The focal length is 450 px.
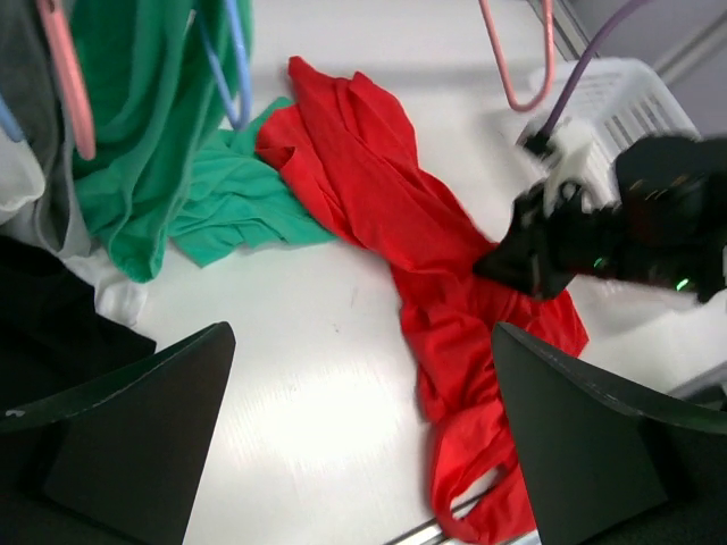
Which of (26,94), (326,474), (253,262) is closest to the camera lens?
(26,94)

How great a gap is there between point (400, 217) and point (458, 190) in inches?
5.31

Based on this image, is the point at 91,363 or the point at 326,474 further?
the point at 326,474

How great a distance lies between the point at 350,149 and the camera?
1.642 feet

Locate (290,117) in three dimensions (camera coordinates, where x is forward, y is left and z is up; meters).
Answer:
(0.503, 0.086, 0.183)

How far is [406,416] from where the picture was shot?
45.2cm

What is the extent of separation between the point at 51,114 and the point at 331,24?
487 mm

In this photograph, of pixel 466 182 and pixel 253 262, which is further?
pixel 466 182

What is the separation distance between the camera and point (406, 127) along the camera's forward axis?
55.8 centimetres

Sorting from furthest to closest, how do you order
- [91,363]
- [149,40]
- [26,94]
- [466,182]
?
[466,182], [91,363], [26,94], [149,40]

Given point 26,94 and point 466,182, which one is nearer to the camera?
point 26,94

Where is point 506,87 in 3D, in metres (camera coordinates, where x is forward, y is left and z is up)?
(0.688, -0.218, 0.298)

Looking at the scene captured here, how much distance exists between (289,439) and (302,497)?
5.1 cm

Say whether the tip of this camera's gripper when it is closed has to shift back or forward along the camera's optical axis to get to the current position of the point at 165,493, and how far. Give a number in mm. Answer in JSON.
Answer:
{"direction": "back", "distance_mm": 49}

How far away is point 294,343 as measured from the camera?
443 mm

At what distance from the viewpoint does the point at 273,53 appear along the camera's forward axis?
574mm

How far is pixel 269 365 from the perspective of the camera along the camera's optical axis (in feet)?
1.404

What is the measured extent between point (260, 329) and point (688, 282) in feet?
1.171

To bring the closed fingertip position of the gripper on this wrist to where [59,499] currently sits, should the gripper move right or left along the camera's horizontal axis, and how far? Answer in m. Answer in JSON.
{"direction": "left", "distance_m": 0.045}

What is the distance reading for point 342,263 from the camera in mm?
492

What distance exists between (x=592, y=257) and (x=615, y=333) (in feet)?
0.952

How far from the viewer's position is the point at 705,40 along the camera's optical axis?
2.013 ft

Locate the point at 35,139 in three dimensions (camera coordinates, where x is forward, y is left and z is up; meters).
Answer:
(0.252, 0.189, 0.080)

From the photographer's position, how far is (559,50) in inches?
31.32

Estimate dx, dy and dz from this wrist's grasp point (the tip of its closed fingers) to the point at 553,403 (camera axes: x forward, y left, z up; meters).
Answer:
(-0.047, -0.045, -0.011)

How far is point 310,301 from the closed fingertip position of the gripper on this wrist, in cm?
32.0

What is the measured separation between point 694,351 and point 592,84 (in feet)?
1.348
